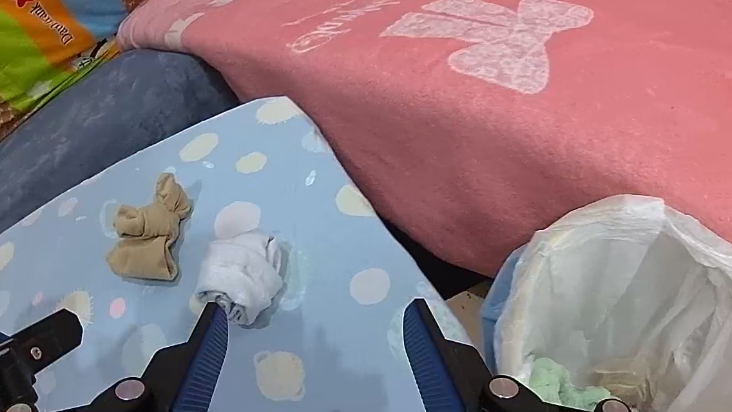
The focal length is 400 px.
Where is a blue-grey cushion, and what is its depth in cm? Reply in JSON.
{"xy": [75, 141], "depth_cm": 62.8}
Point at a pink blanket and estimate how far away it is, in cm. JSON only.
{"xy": [539, 102], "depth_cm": 30.4}
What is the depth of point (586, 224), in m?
0.24
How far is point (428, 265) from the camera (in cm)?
51.9
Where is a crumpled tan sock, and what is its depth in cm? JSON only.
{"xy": [150, 235], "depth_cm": 32.9}
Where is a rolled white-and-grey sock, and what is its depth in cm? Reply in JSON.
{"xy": [242, 273], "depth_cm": 26.3}
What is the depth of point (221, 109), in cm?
77.9
